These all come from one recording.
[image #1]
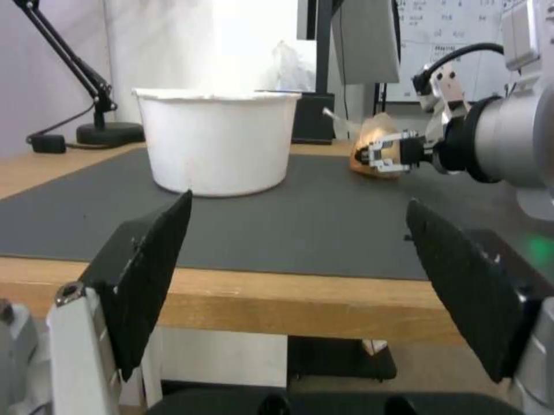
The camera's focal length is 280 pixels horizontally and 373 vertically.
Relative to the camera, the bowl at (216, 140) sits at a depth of 311 mm.
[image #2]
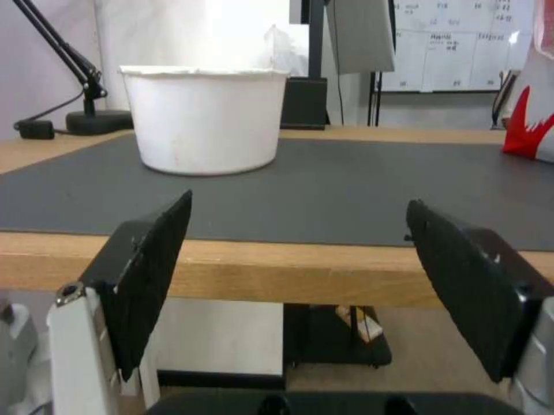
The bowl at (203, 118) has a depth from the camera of 308 mm.
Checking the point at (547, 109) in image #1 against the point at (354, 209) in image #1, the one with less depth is the point at (547, 109) in image #1.
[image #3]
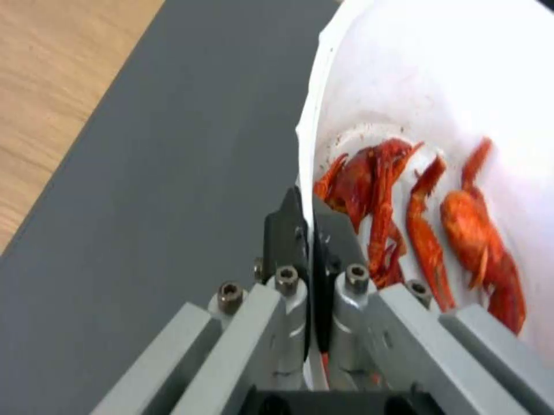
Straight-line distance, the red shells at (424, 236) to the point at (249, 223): 130 mm.
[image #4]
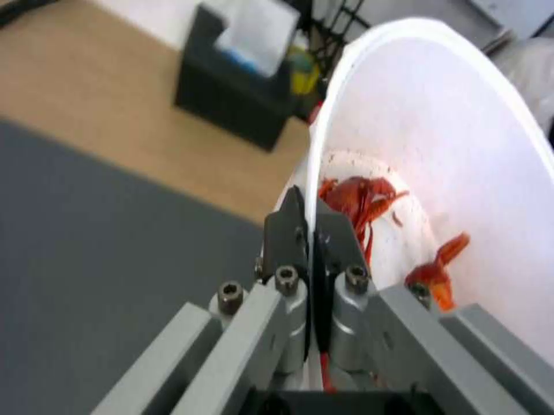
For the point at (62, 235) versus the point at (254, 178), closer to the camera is the point at (62, 235).
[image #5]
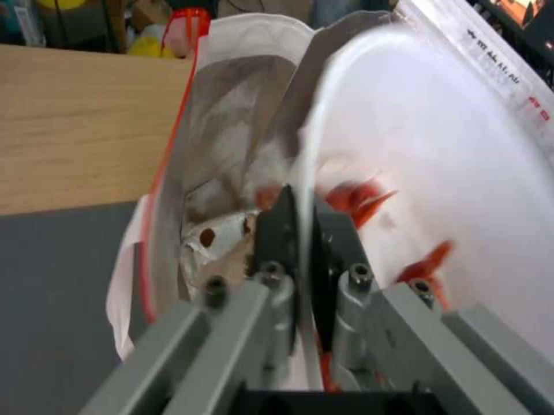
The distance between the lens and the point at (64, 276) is 357 mm.
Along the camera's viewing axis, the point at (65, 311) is 343 mm out.
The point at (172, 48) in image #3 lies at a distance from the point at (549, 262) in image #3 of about 312 mm.
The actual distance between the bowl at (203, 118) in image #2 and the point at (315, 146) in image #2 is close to 249 mm.
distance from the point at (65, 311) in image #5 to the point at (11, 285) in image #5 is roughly 66 mm
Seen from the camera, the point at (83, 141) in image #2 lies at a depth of 497 mm.
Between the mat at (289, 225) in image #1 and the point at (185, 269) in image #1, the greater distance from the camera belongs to the mat at (289, 225) in image #1.
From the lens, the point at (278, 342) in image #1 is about 1046 mm away.
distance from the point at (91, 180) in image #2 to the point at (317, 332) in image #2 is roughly 1127 mm
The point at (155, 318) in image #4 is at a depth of 368 mm.
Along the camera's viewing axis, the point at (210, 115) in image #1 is 300 mm out.
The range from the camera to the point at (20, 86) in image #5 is 440 mm.
